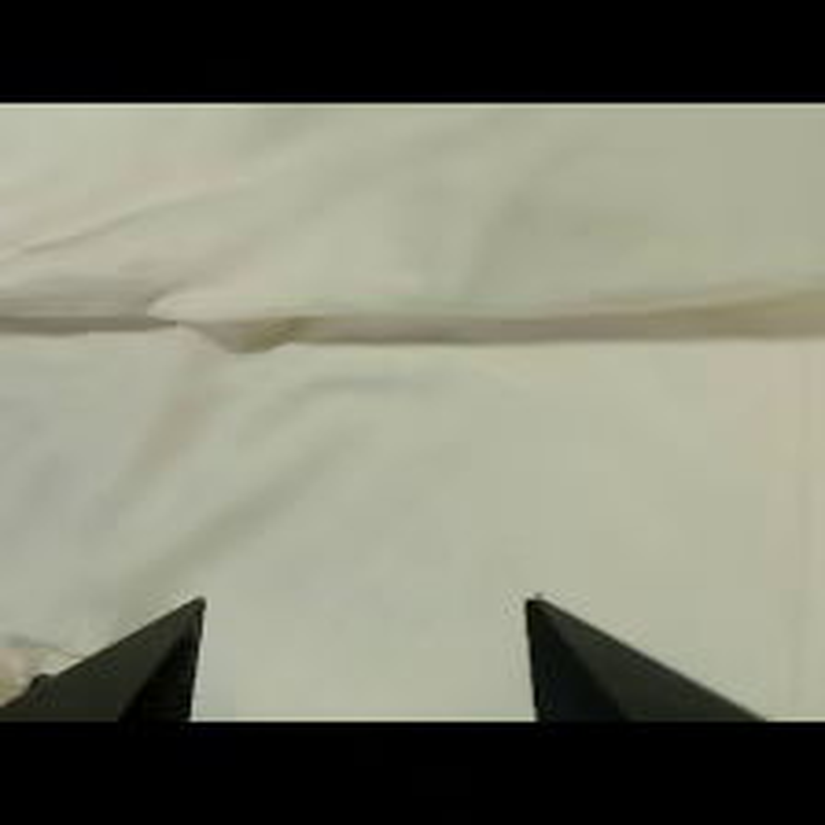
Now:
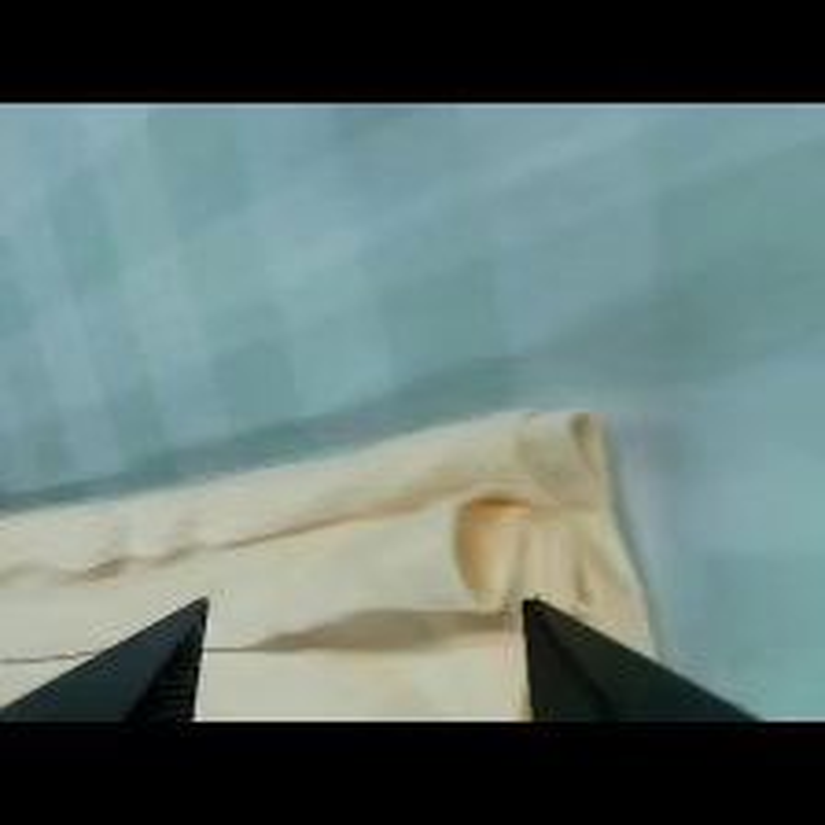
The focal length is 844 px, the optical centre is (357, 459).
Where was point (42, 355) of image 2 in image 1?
out of view
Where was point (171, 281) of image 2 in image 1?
out of view
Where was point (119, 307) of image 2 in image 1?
out of view
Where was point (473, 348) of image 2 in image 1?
out of view
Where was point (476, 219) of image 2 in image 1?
out of view
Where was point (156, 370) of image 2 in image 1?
out of view
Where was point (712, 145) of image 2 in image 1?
out of view
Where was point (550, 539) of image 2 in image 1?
out of view
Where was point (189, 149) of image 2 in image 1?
out of view
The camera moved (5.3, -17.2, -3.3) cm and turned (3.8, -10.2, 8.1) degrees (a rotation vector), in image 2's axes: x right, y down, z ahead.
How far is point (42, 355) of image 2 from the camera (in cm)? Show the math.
In image 1: out of view, so can't triangulate
Estimated depth ≈ 37.3 cm
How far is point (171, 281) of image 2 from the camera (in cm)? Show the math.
In image 1: out of view, so can't triangulate
Estimated depth ≈ 29.2 cm
